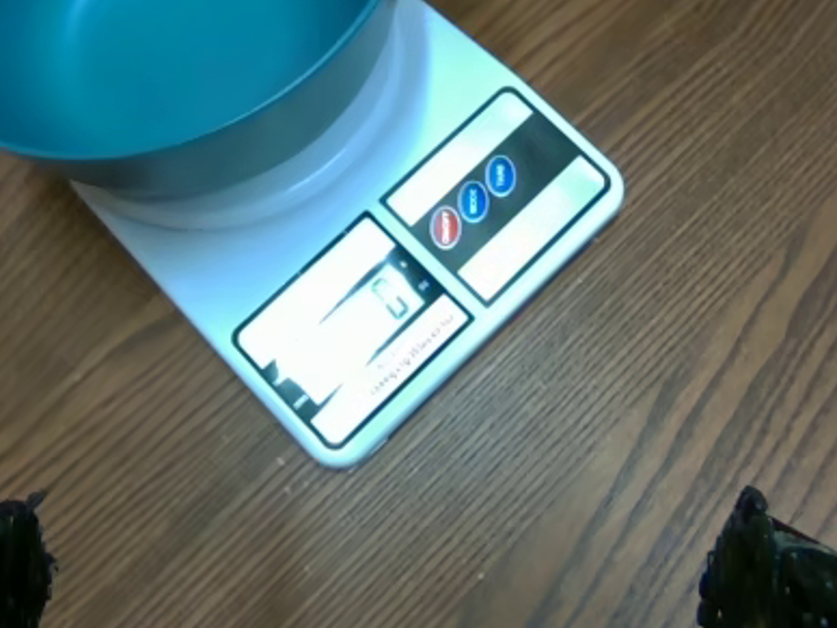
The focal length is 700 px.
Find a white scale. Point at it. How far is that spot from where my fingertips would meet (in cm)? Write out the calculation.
Where the fingertips would meet: at (383, 543), depth ≈ 9.5 cm
White scale: at (348, 270), depth ≈ 25.2 cm
Ahead = object depth − fingertip depth = 25.2 − 9.5 = 15.7 cm
Right of the fingertips ≈ -1.4 cm
Down from the fingertips ≈ -4.2 cm
Total distance = √(ahead² + right² + down²) = √(15.7² + (-1.4)² + (-4.2)²) = 16.3 cm
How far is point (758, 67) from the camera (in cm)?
28.3
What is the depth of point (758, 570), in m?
0.087
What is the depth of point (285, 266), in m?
0.253
